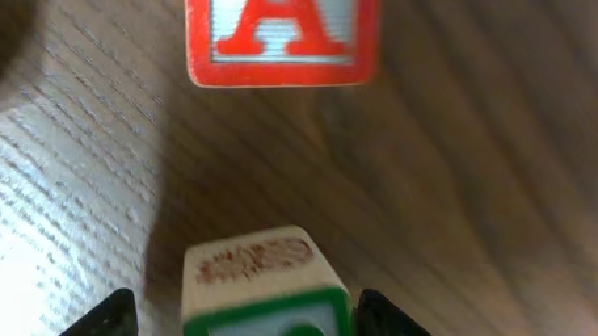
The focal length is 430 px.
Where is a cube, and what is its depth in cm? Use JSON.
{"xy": [266, 306], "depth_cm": 7.4}
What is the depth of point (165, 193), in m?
0.099
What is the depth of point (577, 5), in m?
0.101
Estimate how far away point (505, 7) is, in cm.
10.0
